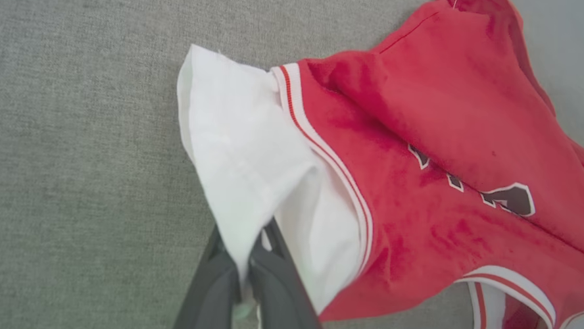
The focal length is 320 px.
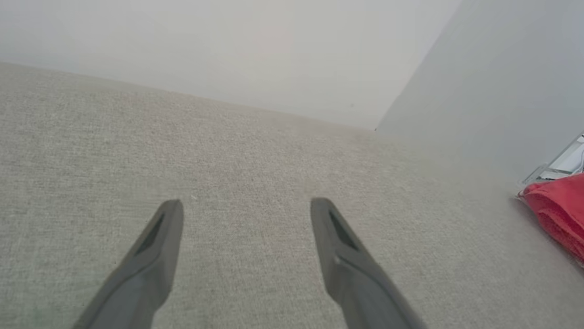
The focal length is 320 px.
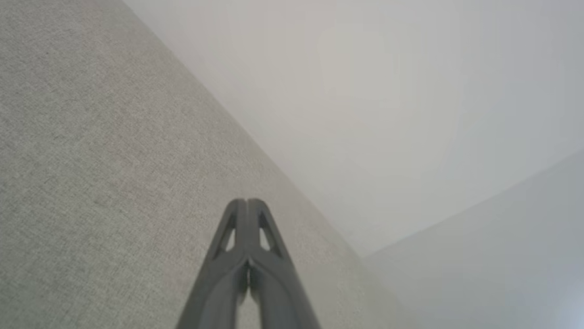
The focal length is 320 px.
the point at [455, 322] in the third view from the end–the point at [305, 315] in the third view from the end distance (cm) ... 21.7
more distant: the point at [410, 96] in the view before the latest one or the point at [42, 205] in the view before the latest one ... point at [410, 96] in the view before the latest one
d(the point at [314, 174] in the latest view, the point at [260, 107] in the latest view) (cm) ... 21.0
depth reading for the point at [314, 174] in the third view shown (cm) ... 78.7
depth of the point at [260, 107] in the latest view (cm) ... 70.1
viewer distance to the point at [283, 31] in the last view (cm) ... 62.8
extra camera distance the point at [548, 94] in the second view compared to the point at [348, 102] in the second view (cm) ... 28.8
